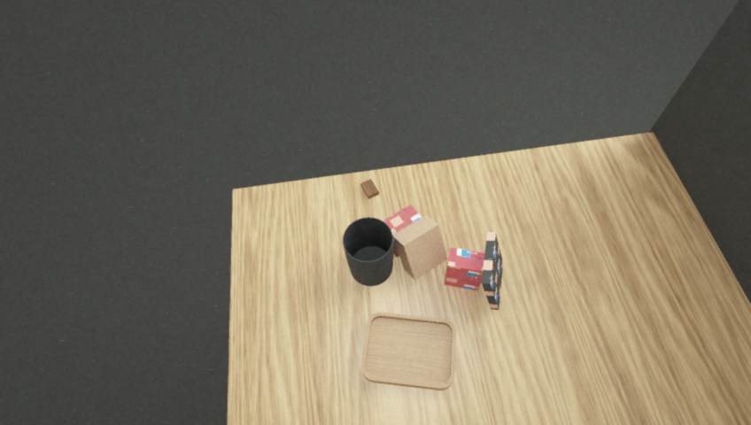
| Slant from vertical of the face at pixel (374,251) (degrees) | 88 degrees |
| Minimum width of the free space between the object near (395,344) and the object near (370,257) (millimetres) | 68 millimeters |
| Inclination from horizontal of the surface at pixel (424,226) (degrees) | 25 degrees |
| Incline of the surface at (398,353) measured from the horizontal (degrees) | 0 degrees |
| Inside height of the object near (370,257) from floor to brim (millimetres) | 130 millimeters |
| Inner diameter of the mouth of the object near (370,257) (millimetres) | 102 millimeters |
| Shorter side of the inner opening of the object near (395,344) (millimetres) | 126 millimeters |
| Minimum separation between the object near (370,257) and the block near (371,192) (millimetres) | 132 millimeters |
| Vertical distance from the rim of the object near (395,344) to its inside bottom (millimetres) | 13 millimeters |
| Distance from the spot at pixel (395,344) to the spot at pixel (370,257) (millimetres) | 213 millimeters |
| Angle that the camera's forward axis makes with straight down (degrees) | 31 degrees |
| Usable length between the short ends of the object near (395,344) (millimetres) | 173 millimeters |
